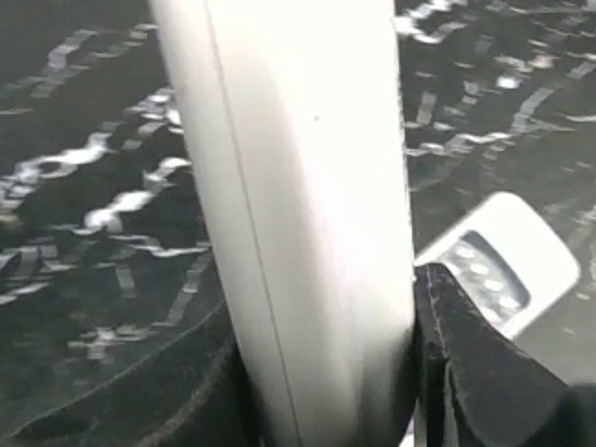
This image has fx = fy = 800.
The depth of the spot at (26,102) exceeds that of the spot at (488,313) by 0.054 meters.
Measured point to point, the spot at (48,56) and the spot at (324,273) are 0.355 meters apart.
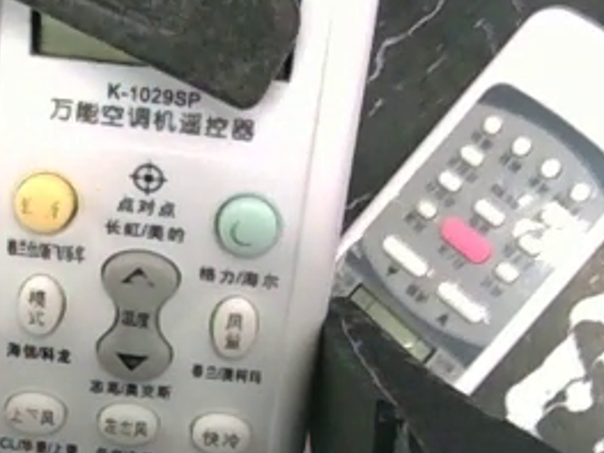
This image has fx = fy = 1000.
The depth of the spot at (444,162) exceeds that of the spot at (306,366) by 0.147 meters.
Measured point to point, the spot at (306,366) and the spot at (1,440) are 0.043 meters apart.
